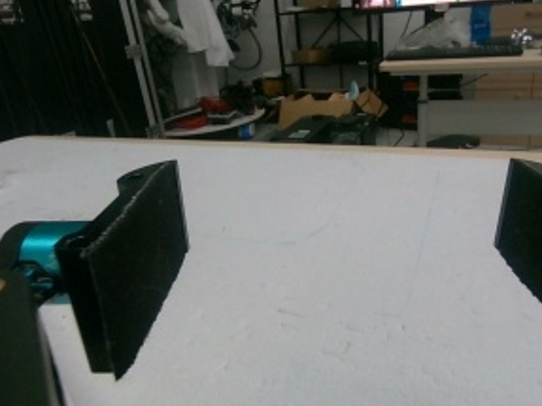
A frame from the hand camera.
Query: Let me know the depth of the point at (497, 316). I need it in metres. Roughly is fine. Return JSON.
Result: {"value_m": 0.20}
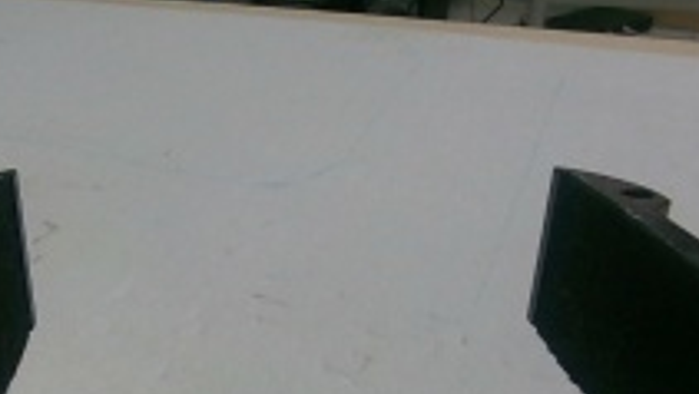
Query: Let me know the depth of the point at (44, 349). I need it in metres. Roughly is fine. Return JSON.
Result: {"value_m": 0.21}
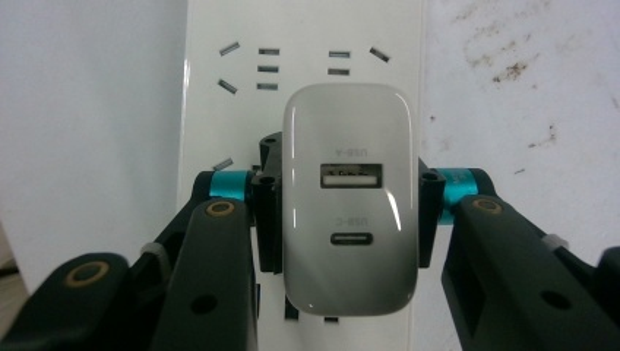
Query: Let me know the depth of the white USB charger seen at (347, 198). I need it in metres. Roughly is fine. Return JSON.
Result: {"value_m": 0.08}
